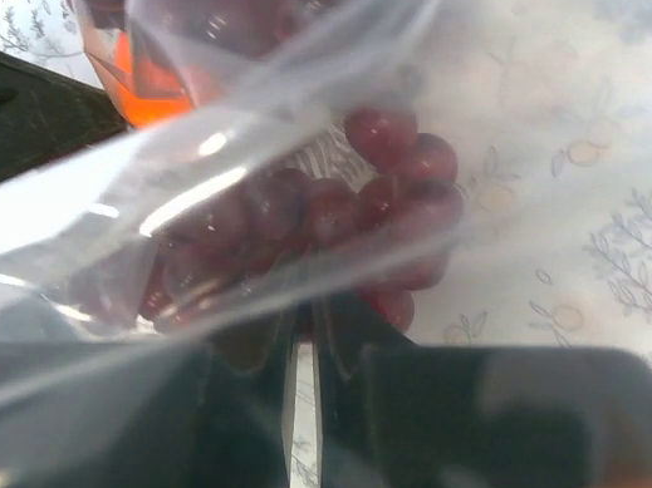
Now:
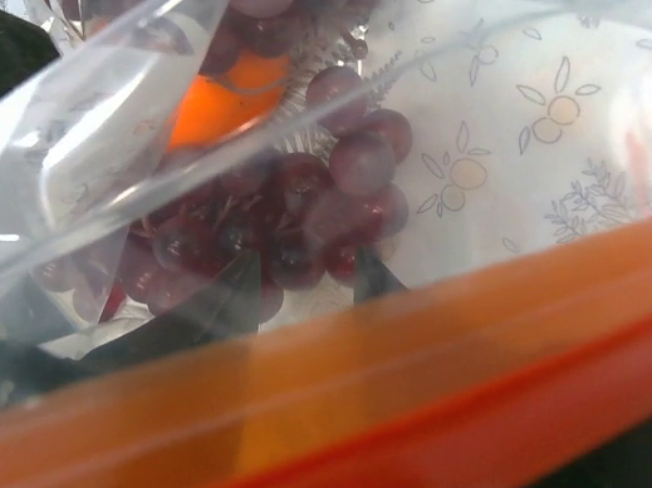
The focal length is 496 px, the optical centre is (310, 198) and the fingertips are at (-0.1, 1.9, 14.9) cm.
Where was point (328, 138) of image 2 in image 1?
[349, 161]
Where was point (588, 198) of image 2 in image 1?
[632, 231]
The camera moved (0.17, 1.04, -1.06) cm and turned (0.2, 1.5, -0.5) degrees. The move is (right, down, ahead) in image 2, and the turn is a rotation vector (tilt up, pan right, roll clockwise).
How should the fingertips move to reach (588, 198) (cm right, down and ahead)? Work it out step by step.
In image 1: (632, 231)
Lens distortion: small
Corrected for the turn = (632, 231) rotated by (-0.2, -1.5, 0.5) degrees = (614, 235)
Disparity in y = 235 - 198 = 37 px
Pixels from centre = 235 - 198 = 37 px
Depth = (focal length · move down - pixels from centre · move ahead) / disparity = (496 · 1.04 - 37 · (-1.06)) / 37 = (515.84 - (-39.22)) / 37 = 555.06 / 37 = 15.0 cm
Right of the camera = (x - centre x) · depth / focal length = (588 - 310) · 15.0 / 496 = 8.4 cm
Down from the camera = (y - centre y) · depth / focal length = (198 - 198) · 15.0 / 496 = 0.0 cm
From the fingertips = (right, down, depth) - fingertips = (8.4, 0.0, 15.0) - (-0.1, 1.9, 14.9) = (8.5, -1.9, 0.1) cm
Would the fingertips close on that exact spot? no
